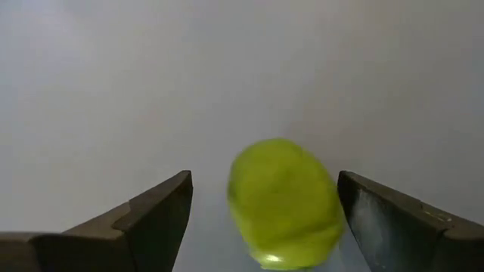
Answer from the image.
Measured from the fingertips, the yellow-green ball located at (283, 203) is 16 millimetres away.
